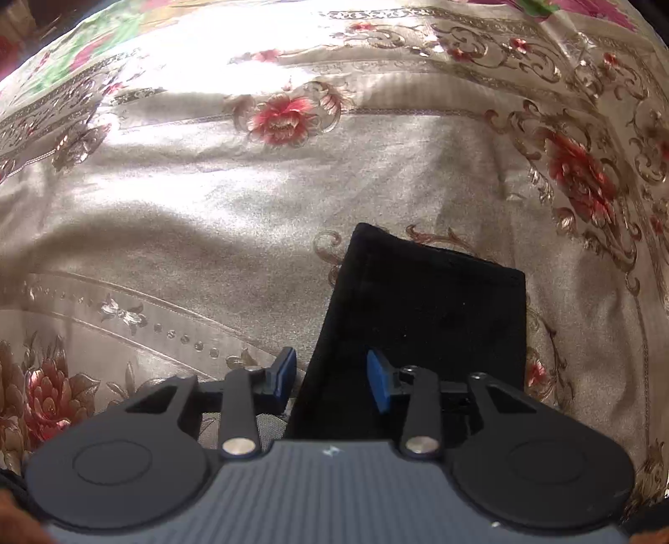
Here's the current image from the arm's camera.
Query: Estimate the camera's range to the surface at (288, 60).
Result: 22.4cm
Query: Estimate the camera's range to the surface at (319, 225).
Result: 18.1cm
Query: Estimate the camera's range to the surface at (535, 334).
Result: 16.5cm
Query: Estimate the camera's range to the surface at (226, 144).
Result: 19.9cm
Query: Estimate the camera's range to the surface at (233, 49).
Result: 23.5cm
